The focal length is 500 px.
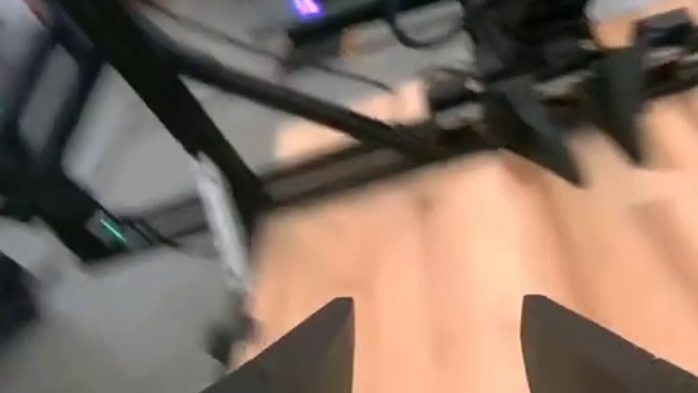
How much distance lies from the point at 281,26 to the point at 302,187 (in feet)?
1.205

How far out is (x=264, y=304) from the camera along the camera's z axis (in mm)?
535

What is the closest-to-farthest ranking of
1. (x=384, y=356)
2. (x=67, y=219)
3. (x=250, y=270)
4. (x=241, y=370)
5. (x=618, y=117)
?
(x=241, y=370), (x=618, y=117), (x=384, y=356), (x=250, y=270), (x=67, y=219)

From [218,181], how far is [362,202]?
16.4cm

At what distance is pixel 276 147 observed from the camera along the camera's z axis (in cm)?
71.3

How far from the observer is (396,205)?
1.813ft

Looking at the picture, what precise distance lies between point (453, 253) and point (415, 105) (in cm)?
26.9

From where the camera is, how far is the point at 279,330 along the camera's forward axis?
0.499 m

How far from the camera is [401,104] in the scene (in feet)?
2.265

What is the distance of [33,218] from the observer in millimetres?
629

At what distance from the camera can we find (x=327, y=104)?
540 mm

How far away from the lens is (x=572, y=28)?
0.322 meters

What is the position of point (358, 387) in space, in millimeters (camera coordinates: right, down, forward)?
(8, 164, 418)

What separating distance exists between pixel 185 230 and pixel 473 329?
0.416 m

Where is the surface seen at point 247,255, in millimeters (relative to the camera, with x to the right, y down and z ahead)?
(-117, 70, 596)

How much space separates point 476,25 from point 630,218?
214 millimetres

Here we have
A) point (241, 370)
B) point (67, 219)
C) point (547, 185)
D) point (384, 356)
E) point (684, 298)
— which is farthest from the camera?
point (67, 219)

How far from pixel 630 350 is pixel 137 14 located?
19.92 inches

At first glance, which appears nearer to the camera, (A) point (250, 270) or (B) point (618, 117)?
(B) point (618, 117)

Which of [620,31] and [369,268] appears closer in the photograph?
[369,268]

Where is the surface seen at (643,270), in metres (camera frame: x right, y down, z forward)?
(0.239, 0.060, 0.380)

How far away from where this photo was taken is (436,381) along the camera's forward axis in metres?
0.391

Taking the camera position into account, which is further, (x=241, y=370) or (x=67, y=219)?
(x=67, y=219)
